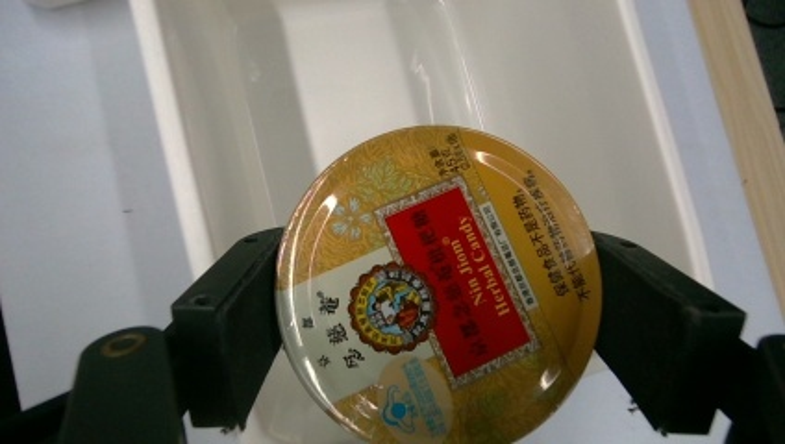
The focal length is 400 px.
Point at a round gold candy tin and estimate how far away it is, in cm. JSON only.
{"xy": [439, 285], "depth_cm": 8.0}
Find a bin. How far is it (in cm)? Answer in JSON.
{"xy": [389, 84], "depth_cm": 27.2}
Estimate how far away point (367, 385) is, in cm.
7.7
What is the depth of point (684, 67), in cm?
32.0
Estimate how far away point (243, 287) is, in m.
0.071
